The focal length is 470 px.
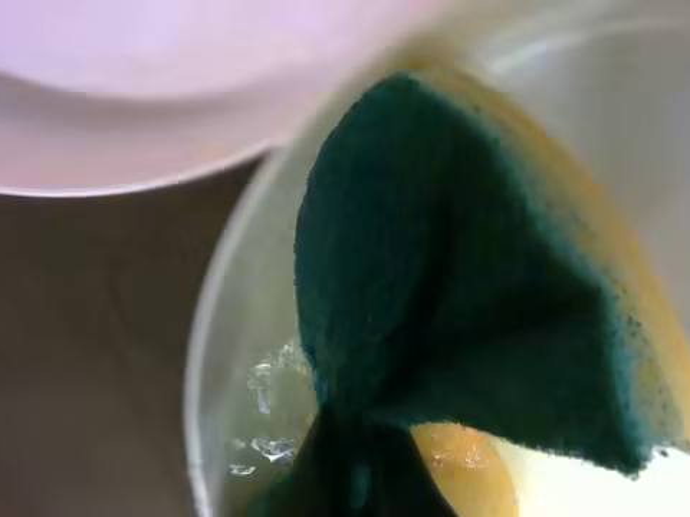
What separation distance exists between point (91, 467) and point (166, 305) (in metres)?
0.05

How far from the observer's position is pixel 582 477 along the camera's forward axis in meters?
0.12

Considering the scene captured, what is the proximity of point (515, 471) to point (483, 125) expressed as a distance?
90 millimetres

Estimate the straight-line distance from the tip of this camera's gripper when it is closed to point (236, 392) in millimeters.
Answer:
39

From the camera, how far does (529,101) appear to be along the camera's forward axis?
0.350 ft

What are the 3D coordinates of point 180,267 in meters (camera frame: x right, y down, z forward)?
(-0.040, 0.002, 0.117)

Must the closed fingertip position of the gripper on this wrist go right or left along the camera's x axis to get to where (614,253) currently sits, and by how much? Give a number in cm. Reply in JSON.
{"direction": "right", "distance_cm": 6.1}

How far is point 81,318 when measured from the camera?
12.0 cm

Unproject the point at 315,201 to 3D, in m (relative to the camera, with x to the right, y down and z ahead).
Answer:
(-0.006, -0.013, 0.106)

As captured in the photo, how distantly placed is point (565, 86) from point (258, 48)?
7.1 centimetres

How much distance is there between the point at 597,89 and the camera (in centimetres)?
10.4

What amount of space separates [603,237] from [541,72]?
0.04 meters

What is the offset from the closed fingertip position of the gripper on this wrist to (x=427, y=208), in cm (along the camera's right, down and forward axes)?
(1.4, -4.4, 0.2)

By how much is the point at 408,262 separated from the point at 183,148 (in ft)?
0.19

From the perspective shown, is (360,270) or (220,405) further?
(220,405)

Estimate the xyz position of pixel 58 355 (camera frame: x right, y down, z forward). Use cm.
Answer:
(-7.3, 2.5, 12.2)

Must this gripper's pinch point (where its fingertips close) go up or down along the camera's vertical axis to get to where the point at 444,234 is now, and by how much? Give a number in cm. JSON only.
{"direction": "up", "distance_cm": 3.9}

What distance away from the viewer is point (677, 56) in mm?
103

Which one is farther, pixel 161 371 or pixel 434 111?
pixel 161 371

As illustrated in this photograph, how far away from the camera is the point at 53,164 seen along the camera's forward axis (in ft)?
0.36

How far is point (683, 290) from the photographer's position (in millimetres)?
110

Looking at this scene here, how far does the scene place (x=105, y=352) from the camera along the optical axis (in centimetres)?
12.1

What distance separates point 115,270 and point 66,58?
0.05 metres

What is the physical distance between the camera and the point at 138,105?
0.362 ft
